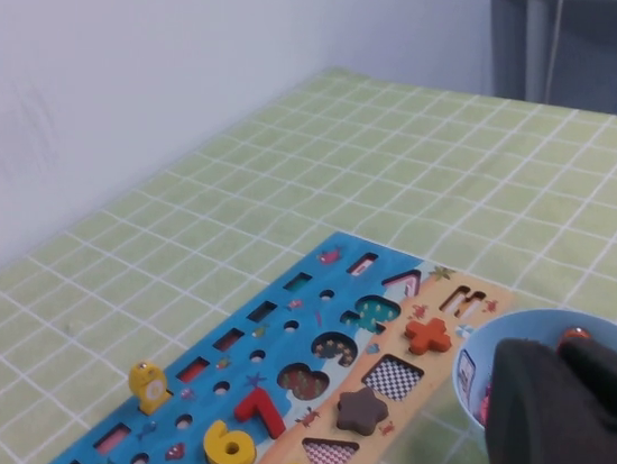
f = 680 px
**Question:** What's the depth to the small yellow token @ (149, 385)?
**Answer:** 479 millimeters

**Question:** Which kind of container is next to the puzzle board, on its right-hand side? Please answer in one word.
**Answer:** Bowl

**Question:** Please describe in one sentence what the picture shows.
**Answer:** A blue and orange board with cut-out shapes and a few coloured pieces rests on a green surface with a grid of pale lines, with a light blue bowl and a dark gripper at the lower right.

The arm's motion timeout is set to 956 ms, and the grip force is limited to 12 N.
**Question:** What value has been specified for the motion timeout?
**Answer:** 956 ms

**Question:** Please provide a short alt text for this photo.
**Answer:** A colourful shape-puzzle board lies on a pale green surface beside a light blue bowl.

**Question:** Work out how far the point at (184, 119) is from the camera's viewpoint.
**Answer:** 837 millimeters

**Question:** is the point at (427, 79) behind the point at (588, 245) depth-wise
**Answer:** Yes

